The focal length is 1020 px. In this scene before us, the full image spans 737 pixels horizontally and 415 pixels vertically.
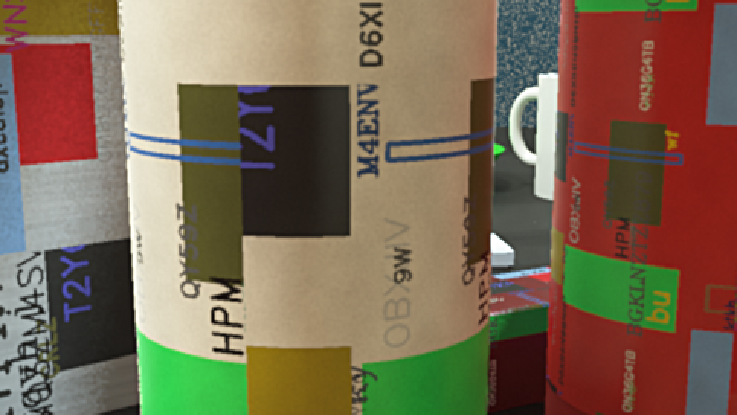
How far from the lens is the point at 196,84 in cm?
20.9

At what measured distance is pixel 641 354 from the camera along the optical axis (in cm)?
23.8

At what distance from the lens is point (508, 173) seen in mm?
958

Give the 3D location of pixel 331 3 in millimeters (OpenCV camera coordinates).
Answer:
(-7, -40, 201)

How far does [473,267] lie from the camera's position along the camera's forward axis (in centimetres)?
23.2

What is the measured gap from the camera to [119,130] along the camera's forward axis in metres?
0.350

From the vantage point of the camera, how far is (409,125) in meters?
0.211

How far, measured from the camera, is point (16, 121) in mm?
326

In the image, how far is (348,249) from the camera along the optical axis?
0.690 feet

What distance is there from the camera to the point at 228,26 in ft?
0.668
